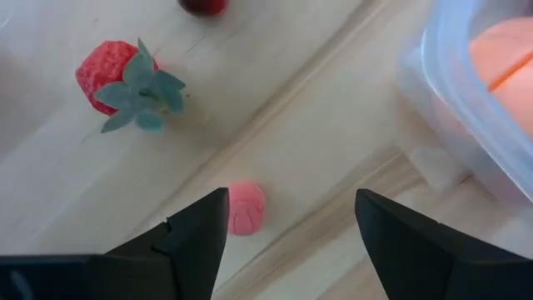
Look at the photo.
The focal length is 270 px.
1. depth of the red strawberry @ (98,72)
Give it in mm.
104
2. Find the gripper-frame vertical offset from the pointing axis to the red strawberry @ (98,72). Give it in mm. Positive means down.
-50
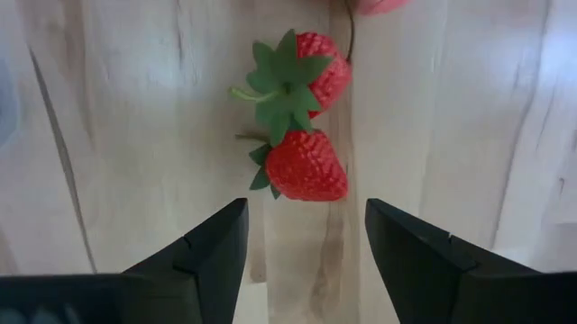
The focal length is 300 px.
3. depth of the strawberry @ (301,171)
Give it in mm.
119
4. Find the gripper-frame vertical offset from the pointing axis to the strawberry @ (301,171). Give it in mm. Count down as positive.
-10
